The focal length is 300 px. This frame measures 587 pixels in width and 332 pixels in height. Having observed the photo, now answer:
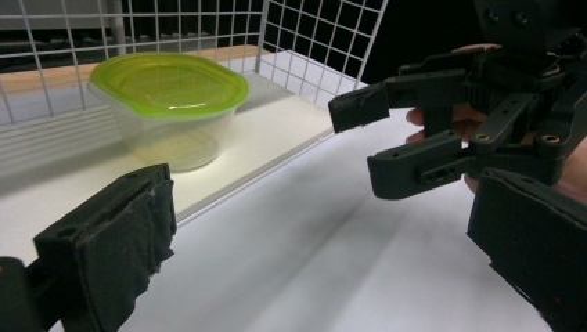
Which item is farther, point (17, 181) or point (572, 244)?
point (17, 181)

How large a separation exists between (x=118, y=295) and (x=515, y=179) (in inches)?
3.88

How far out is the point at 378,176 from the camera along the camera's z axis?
0.446 feet

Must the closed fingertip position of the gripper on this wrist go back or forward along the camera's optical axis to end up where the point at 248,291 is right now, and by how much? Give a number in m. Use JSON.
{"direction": "forward", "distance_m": 0.074}

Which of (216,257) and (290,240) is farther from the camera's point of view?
(290,240)

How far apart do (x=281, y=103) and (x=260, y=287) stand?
0.241 meters

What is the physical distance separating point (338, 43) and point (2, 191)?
27.22 inches

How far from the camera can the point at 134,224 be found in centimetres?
6.8

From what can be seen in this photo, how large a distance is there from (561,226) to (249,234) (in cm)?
18.7

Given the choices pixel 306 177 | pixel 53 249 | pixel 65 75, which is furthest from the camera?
pixel 65 75

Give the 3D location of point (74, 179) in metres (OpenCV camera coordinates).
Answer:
(-0.152, 0.009, 0.207)

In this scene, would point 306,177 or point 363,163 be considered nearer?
point 306,177

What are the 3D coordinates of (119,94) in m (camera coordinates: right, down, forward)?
(-0.110, -0.045, 0.189)

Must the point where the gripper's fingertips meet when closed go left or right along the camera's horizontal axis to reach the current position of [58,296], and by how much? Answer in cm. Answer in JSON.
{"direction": "left", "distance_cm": 5.3}

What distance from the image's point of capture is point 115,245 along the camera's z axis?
0.202ft

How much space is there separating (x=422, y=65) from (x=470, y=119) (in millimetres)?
48

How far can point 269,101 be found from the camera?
1.213 feet

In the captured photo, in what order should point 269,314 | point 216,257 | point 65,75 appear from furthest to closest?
point 65,75 → point 216,257 → point 269,314

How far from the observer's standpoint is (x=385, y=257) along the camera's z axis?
0.767 ft

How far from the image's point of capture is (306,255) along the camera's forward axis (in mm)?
219

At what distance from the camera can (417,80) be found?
0.191m

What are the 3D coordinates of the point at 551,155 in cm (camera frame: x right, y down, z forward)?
(10.7, -0.4, 12.4)

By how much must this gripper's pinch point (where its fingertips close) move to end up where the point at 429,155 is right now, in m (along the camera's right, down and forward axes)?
(0.050, -0.012, 0.017)

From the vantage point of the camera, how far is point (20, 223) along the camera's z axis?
173 millimetres

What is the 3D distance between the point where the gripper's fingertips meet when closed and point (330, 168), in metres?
0.203

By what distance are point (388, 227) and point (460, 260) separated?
6.3 centimetres

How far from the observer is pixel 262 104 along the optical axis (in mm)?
359
